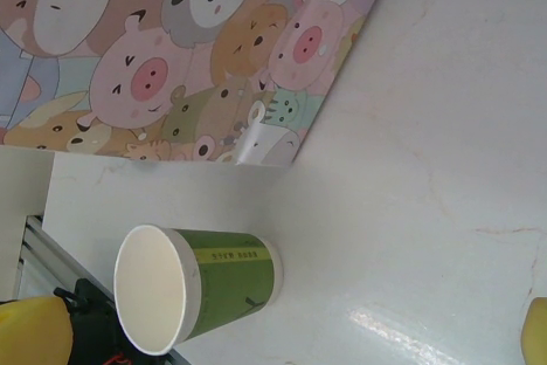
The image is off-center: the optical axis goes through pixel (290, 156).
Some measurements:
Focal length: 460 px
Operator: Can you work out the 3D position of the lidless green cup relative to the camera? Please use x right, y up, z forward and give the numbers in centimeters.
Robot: (-6.7, -8.1, 29.0)
